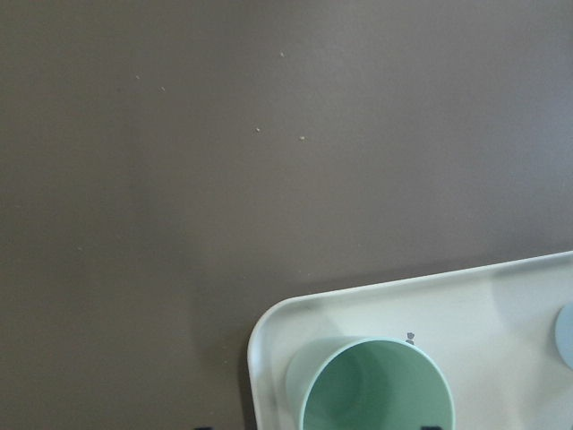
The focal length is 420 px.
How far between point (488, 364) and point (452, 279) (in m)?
0.065

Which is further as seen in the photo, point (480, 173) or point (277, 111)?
point (480, 173)

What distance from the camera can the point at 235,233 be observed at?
0.902 ft

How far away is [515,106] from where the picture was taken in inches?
13.24

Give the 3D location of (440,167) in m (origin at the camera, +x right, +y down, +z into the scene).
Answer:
(0.115, -0.038, 0.314)

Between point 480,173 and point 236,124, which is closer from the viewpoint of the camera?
point 236,124

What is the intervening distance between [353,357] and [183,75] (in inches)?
8.69

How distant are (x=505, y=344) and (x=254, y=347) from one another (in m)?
0.184

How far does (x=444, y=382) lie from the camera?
0.687 feet

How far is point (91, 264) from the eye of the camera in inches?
10.00

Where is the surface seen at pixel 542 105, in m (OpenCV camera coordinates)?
(0.210, -0.093, 0.342)

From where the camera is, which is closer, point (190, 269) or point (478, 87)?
point (190, 269)

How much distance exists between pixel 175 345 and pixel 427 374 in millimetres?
148

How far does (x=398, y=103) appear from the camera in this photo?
1.031 feet

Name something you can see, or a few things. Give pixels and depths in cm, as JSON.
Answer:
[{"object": "mint green cup", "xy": [376, 394], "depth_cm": 26.1}]

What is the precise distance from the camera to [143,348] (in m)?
0.253

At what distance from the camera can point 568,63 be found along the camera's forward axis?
35.5 centimetres

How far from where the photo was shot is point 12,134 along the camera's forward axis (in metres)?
0.255
